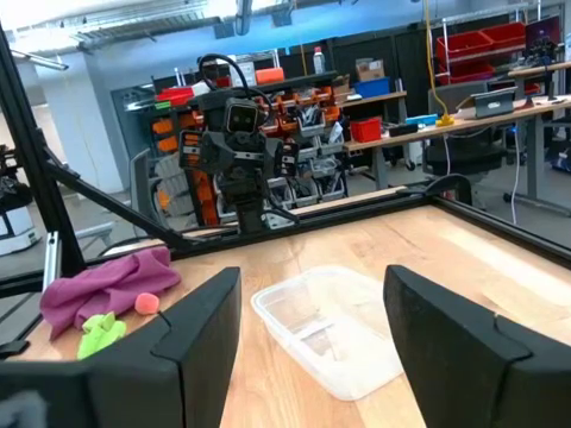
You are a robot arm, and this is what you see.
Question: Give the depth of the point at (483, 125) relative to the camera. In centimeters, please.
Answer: 246.2

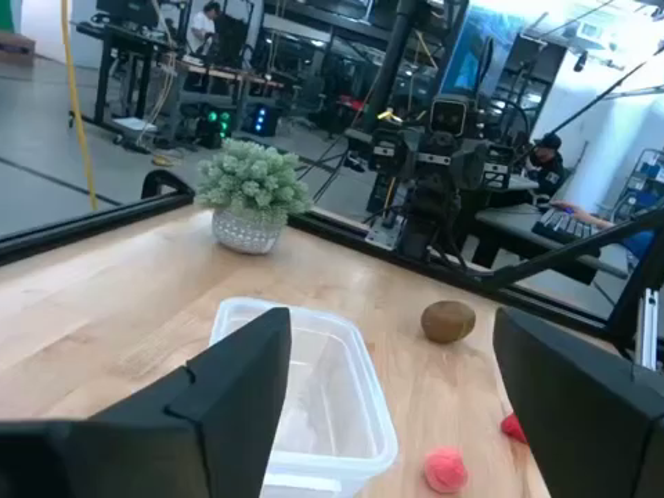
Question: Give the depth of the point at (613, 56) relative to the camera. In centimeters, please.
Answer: 338.8

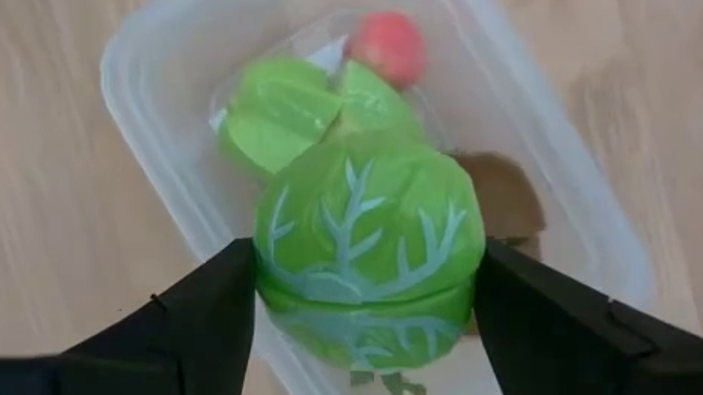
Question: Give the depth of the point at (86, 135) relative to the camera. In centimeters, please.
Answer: 19.3

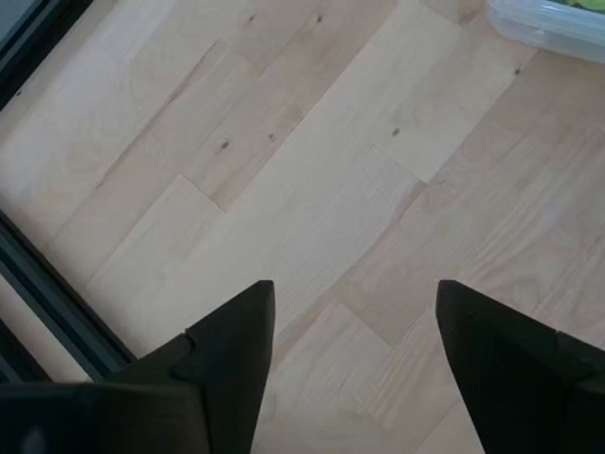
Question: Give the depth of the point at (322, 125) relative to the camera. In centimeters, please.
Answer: 27.5

